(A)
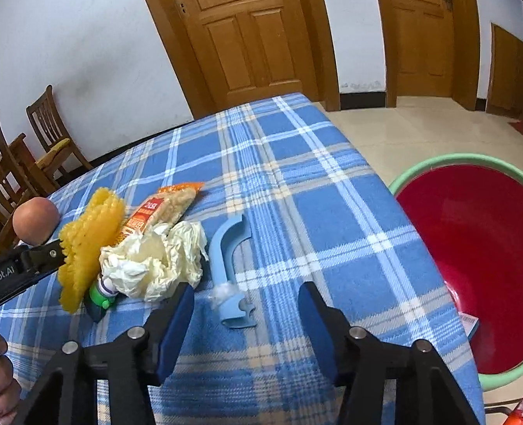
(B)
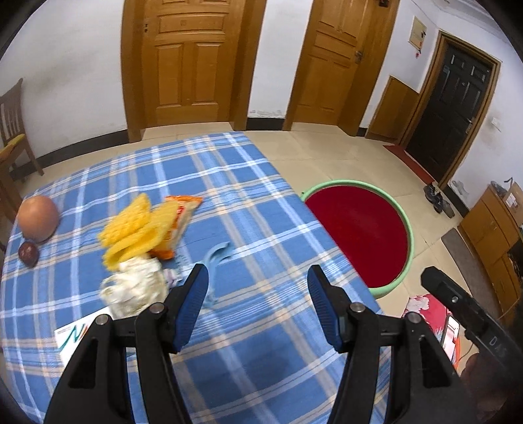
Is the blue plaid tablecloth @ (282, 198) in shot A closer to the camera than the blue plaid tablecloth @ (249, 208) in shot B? yep
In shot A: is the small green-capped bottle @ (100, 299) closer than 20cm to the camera yep
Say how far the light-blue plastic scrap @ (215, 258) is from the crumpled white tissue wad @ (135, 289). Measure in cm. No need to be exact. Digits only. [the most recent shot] 11
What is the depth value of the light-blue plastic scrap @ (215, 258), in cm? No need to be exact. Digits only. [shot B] 21
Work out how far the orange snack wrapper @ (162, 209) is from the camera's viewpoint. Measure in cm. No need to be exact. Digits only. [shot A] 17
